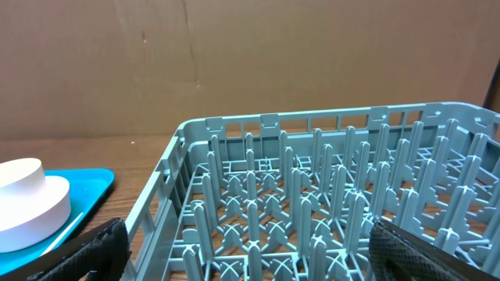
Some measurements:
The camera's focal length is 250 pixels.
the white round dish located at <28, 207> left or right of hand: Left
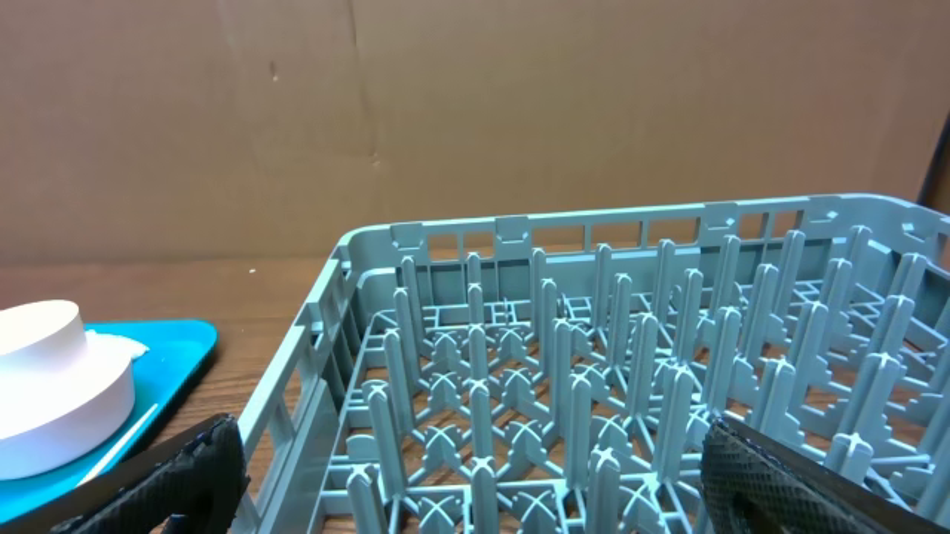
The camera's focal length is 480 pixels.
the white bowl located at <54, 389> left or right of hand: Left
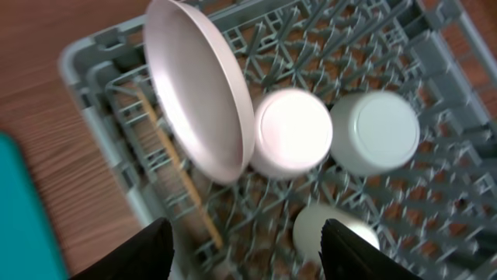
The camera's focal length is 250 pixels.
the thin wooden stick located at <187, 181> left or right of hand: Left
